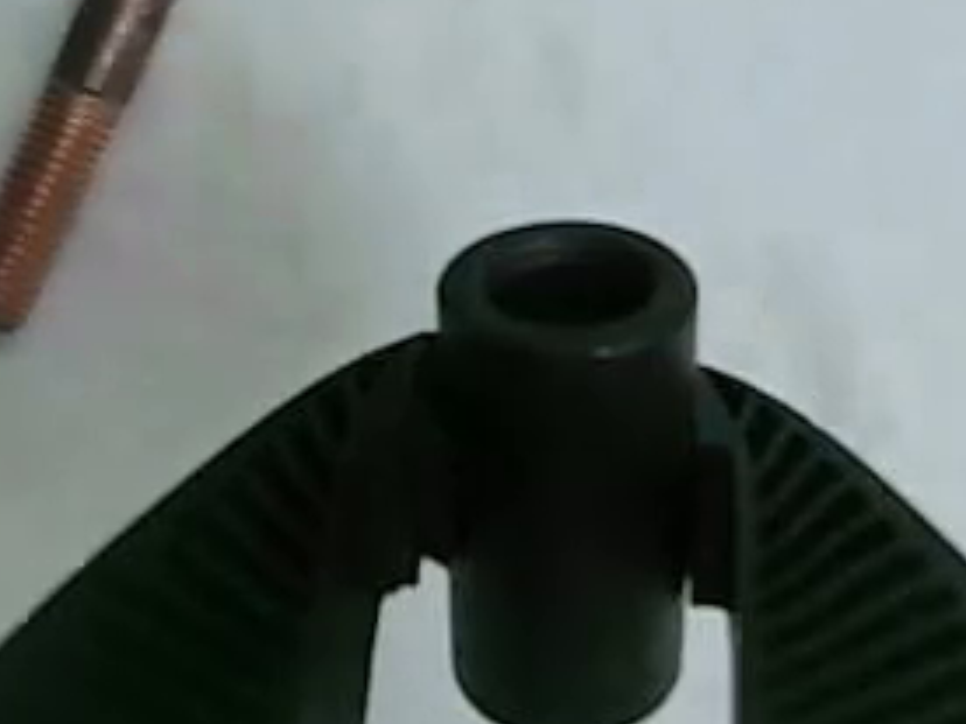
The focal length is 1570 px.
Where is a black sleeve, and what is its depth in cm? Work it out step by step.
Location: (572, 627)
Edges: (457, 485), (733, 475)
Size in the image = √((733 − 457)² + (485 − 475)²) = 276 px
Real size ≈ 2.2 cm
Depth = focal length × real size ÷ size in the image = 1570 × 2.2 ÷ 276 = 12.5 cm
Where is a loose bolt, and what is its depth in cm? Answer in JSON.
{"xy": [131, 22], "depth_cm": 18.4}
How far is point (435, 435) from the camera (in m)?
0.125
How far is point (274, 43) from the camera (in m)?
0.191
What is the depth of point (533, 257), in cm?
13.1
